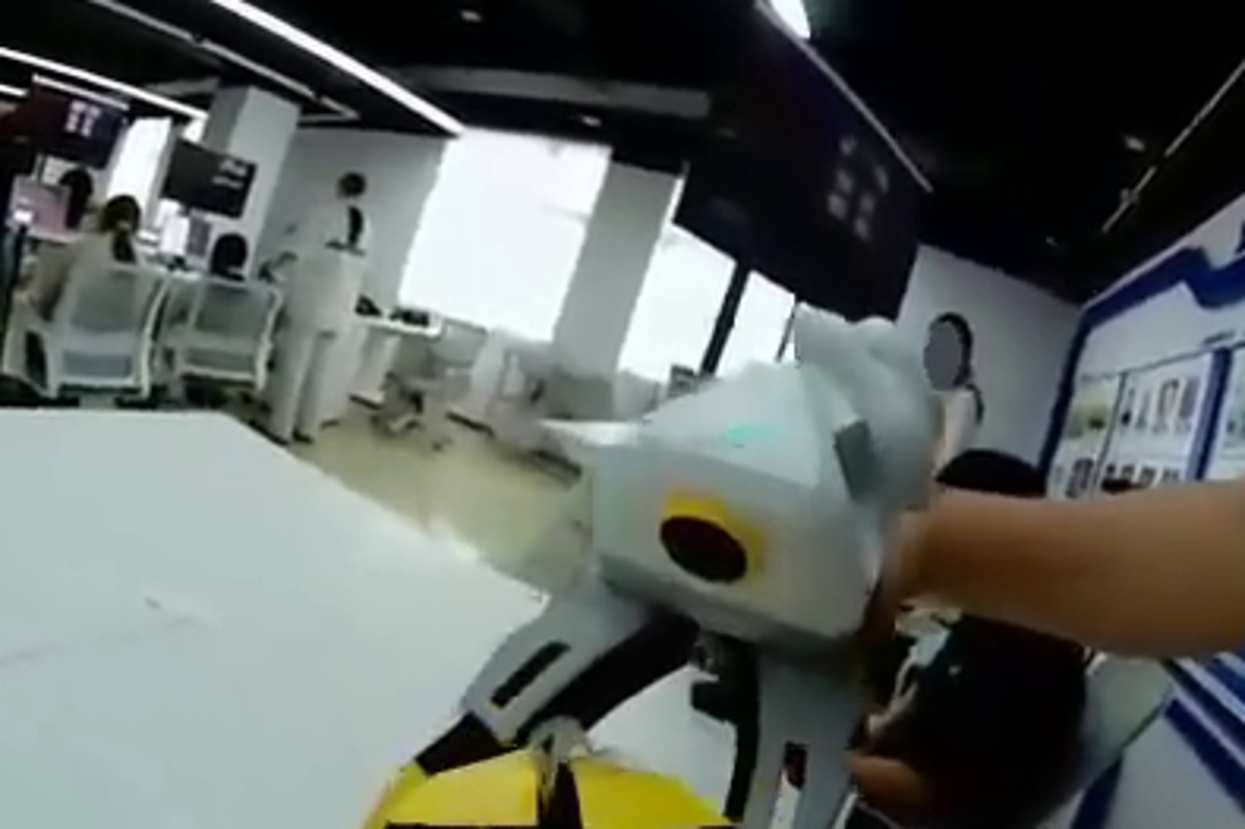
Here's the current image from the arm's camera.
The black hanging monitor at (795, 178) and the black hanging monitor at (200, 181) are 341.7 centimeters apart.
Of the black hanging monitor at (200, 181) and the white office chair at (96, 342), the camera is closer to the white office chair.
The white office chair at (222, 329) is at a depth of 297.3 centimeters.
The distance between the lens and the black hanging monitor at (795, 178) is 85.9 centimeters.
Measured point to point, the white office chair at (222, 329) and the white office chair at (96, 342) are 82.6 centimeters apart.
